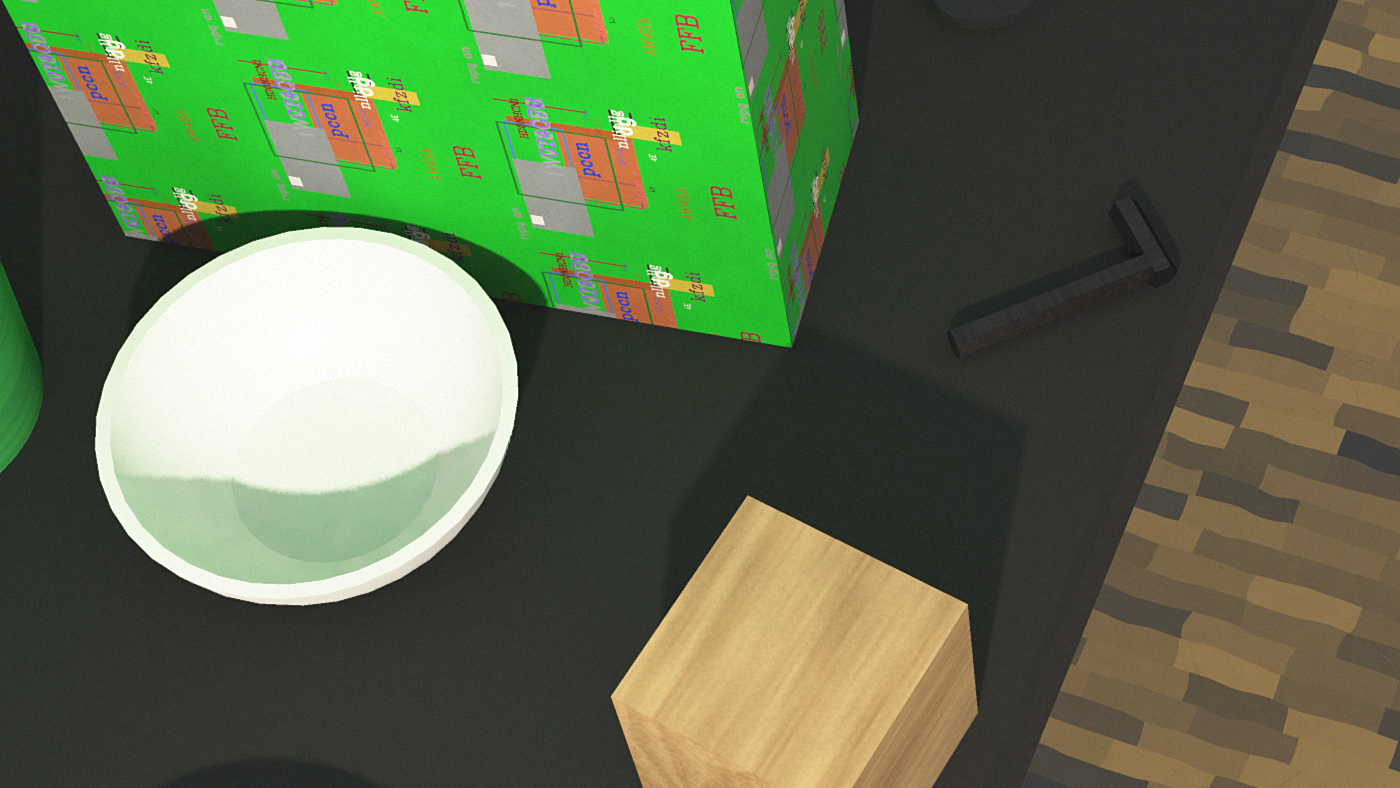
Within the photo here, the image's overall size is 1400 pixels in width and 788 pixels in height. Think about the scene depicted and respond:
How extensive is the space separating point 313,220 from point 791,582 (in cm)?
14.8

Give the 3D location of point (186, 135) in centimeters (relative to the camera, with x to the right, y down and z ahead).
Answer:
(-10.5, -5.3, 58.3)

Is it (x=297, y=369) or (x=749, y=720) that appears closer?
(x=749, y=720)

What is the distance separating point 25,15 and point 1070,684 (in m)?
0.85

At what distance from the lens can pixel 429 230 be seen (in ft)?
1.94

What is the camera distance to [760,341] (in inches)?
23.35

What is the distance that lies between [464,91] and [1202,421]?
2.947 ft

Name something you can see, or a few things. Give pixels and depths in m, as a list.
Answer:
- bowl (308, 416): 0.594 m

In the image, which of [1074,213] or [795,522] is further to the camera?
[1074,213]

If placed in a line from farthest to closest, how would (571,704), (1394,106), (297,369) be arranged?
(1394,106)
(297,369)
(571,704)

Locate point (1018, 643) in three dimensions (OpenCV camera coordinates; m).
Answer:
(0.061, 0.048, 0.552)

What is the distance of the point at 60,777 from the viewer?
0.56 meters

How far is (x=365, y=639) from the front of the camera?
570mm

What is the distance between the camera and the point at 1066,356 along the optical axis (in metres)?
0.58

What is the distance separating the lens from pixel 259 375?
1.956 ft

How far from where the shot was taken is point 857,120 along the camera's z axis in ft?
2.03

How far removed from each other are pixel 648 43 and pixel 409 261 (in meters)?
0.09

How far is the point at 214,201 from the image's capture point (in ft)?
1.98
